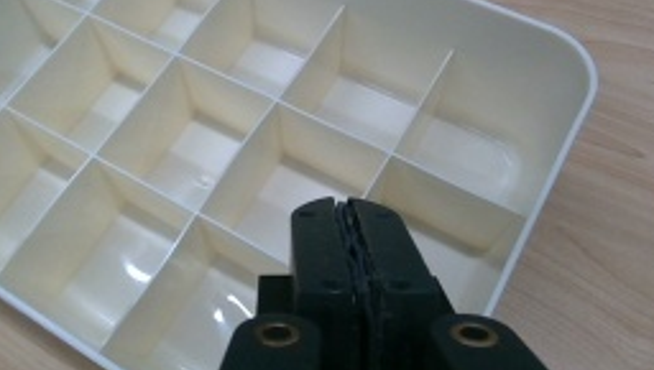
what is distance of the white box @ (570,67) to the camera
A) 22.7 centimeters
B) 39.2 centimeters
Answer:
A
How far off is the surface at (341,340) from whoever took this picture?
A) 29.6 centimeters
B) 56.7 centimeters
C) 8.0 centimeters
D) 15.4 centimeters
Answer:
C
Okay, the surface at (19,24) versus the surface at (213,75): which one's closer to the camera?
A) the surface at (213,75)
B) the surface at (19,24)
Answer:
A
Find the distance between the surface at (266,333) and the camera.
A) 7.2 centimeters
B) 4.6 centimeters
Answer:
A
